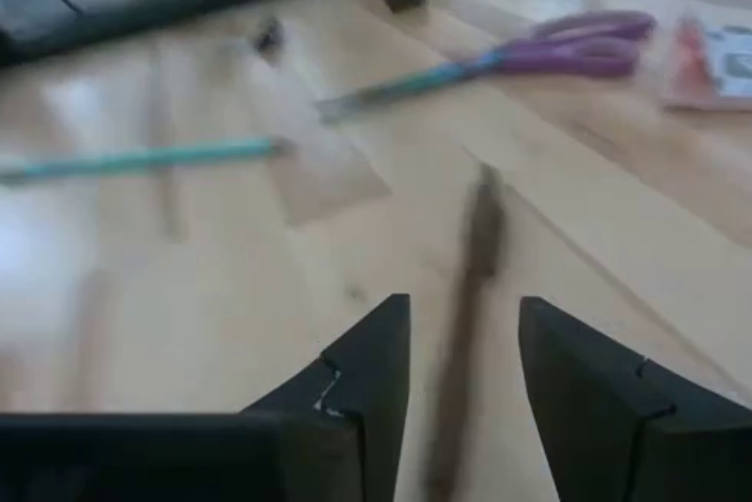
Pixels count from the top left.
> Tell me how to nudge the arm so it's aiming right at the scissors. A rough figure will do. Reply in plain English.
Shift it 9 centimeters right and 6 centimeters up.
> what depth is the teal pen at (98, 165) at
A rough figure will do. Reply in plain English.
29 centimeters, roughly.
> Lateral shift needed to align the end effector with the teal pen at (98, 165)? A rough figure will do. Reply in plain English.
20 centimeters left, more or less.
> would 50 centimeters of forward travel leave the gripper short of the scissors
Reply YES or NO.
NO
